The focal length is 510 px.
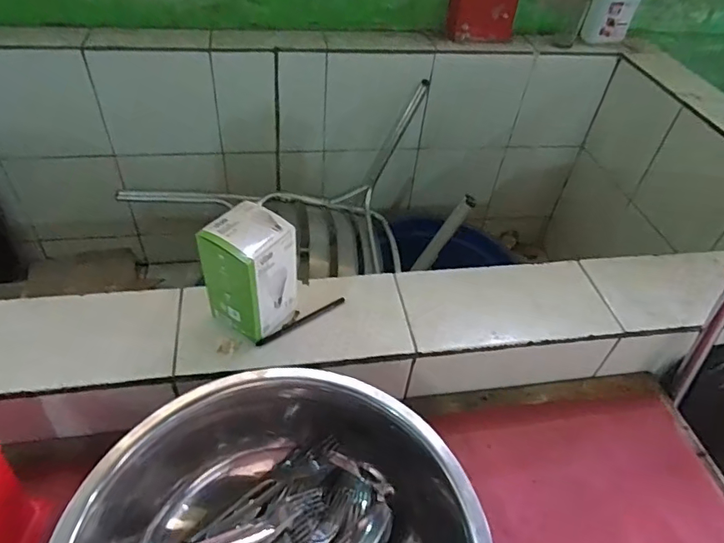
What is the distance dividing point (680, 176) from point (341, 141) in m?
0.94

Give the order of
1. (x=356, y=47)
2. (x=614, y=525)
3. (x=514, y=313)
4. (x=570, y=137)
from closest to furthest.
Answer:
(x=614, y=525), (x=514, y=313), (x=356, y=47), (x=570, y=137)

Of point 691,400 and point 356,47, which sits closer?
point 691,400

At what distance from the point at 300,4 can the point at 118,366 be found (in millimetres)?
1129

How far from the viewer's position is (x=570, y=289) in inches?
29.66

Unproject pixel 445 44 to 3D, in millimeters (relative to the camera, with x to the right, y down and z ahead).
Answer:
(237, -646, 1446)

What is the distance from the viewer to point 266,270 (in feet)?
1.91

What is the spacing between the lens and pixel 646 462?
2.119 ft

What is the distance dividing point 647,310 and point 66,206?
169.8cm

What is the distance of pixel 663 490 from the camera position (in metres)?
0.62

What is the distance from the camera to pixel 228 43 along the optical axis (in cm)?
134.5

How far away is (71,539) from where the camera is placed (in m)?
0.45

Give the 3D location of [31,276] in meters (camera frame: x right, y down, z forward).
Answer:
(-1.085, 0.015, 1.668)

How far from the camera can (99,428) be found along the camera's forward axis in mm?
688

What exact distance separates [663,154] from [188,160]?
4.422 feet

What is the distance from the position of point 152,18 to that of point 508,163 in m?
1.26

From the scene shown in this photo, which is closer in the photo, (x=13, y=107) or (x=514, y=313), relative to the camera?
(x=514, y=313)

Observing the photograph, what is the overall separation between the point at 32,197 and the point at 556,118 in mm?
1721

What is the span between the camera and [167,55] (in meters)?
1.32

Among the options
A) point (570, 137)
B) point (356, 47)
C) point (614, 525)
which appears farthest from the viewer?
point (570, 137)

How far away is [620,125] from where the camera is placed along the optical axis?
1543 mm

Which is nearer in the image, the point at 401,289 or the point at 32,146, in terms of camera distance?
the point at 401,289

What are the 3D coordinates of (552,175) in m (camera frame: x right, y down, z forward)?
(0.683, -0.345, 1.820)
